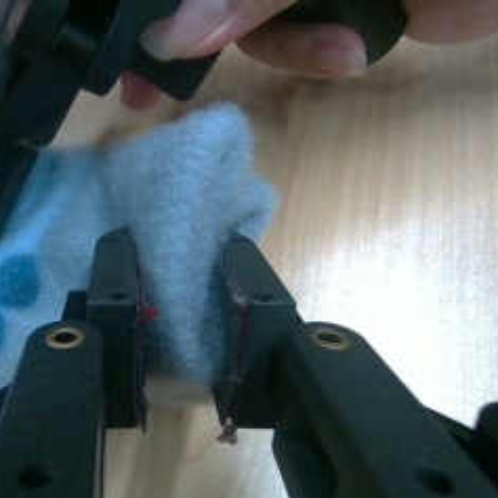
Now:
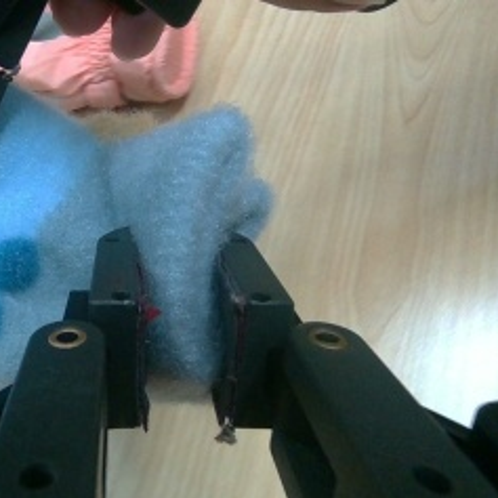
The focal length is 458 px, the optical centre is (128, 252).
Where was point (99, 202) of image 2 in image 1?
moved
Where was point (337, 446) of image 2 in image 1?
on the gripper
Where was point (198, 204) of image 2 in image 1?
moved
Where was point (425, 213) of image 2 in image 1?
[291, 241]
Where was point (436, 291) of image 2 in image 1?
hidden
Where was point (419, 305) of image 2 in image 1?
hidden
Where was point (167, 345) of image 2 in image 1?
moved
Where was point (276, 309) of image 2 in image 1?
on the gripper
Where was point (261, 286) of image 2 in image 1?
on the gripper
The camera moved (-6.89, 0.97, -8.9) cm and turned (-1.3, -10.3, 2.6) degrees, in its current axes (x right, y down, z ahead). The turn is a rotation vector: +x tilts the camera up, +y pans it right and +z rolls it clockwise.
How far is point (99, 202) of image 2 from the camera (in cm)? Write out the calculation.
Match in image 1: it moved, so can't triangulate
Depth ≈ 10.5 cm
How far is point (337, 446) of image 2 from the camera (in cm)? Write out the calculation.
Match in image 1: it moves with the camera, so can't triangulate
Depth ≈ 5.5 cm
